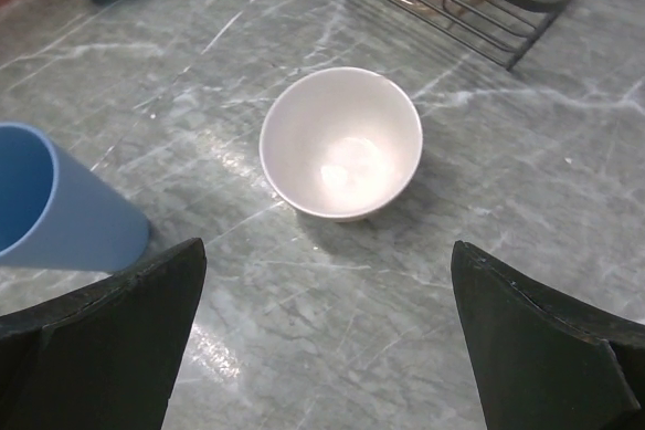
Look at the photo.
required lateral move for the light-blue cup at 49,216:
left
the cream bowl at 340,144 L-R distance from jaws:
4 millimeters right
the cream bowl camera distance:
365 millimeters
